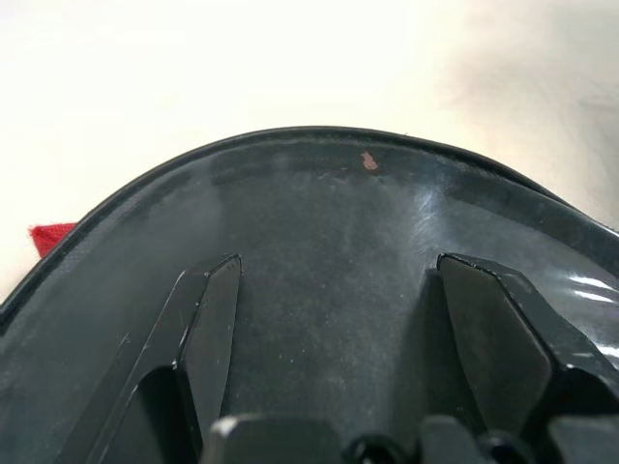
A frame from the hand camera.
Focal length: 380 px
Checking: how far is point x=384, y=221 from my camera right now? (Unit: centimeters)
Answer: 12.2 centimeters
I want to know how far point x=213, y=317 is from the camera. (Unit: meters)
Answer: 0.076 meters
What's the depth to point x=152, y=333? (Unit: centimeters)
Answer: 6.4 centimeters
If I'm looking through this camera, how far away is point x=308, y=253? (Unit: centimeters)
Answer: 11.7 centimeters
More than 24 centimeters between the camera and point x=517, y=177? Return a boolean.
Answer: false
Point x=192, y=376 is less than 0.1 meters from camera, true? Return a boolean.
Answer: true
